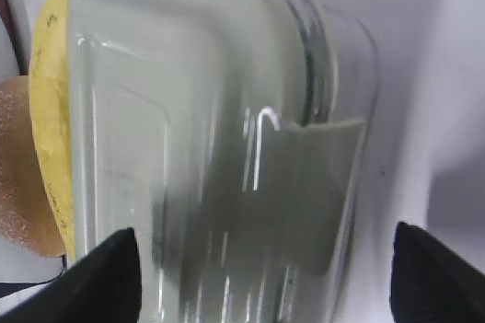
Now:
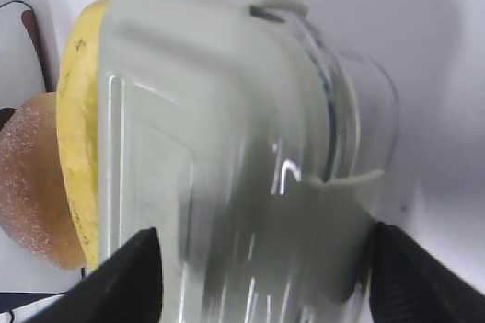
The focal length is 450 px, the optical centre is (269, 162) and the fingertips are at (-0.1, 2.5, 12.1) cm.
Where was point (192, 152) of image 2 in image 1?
[165, 110]
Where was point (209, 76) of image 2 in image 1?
[180, 27]
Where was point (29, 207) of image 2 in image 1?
[4, 192]
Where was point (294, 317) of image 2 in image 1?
[276, 281]
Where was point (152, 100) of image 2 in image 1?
[122, 60]
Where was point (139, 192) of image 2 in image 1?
[114, 163]
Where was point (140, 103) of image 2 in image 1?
[110, 65]
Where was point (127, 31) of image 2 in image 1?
out of view
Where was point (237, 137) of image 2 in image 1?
[210, 89]
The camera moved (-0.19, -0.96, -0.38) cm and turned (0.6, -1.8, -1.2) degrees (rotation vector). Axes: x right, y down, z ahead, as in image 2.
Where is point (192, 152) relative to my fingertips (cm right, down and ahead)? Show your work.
Same point in image 1: (165, 110)
Lens distortion: small
Corrected for the turn = (165, 110) rotated by (-0.6, 1.8, 1.2) degrees = (181, 113)
Shift in y = 113 - 152 = -39 px
Pixels from centre = 113 - 162 = -49 px
Depth = (focal length * move down - pixels from centre * move ahead) / shift = (450 * (-0.96) - (-49) * (-0.38)) / (-39) = (-432 - 18.62) / (-39) = -450.62 / (-39) = 11.6 cm
Right of the camera = (x - centre x) * depth / focal length = (192 - 269) * 11.6 / 450 = -2.0 cm
Down from the camera = (y - centre y) * depth / focal length = (152 - 162) * 11.6 / 450 = -0.3 cm
Offset = (right, down, depth) - fingertips = (-2.0, -0.3, 11.6) - (-0.1, 2.5, 12.1) = (-1.9, -2.8, -0.5) cm
Between the fingers? no
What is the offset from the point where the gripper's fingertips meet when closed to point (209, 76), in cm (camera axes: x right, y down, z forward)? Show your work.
Same point in image 1: (180, 27)
Lens distortion: small
Corrected for the turn = (180, 27) rotated by (-0.6, 1.8, 1.2) degrees = (198, 31)
Shift in y = 31 - 76 = -45 px
Pixels from centre = 31 - 162 = -131 px
Depth = (focal length * move down - pixels from centre * move ahead) / shift = (450 * (-0.96) - (-131) * (-0.38)) / (-45) = (-432 - 49.78) / (-45) = -481.78 / (-45) = 10.7 cm
Right of the camera = (x - centre x) * depth / focal length = (209 - 269) * 10.7 / 450 = -1.4 cm
Down from the camera = (y - centre y) * depth / focal length = (76 - 162) * 10.7 / 450 = -2.0 cm
Offset = (right, down, depth) - fingertips = (-1.4, -2.0, 10.7) - (-0.1, 2.5, 12.1) = (-1.3, -4.5, -1.4) cm
Between the fingers? no
